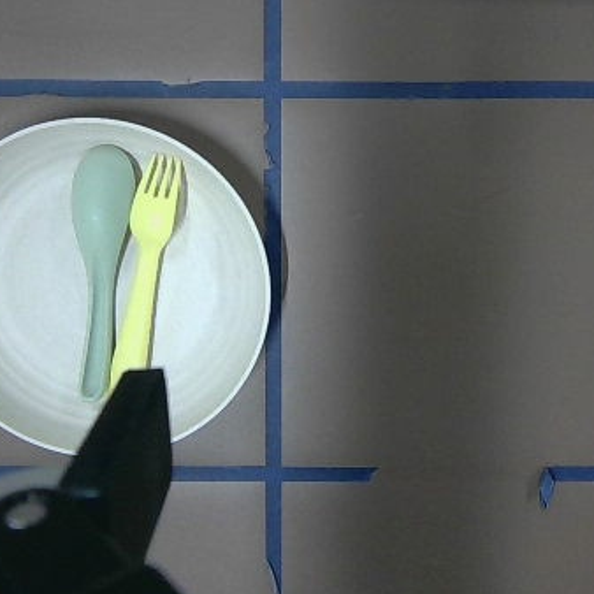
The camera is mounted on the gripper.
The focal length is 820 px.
The lateral correction needed for the plate at (x=4, y=280) is to the left.
The side offset from the fingertips to the fork at (x=144, y=280) works out to 13.8 centimeters left.
The fork at (x=144, y=280) lies at roughly 47.3 centimeters from the camera.
In this image, the depth of the plate at (x=4, y=280) is roughly 48.8 centimeters.
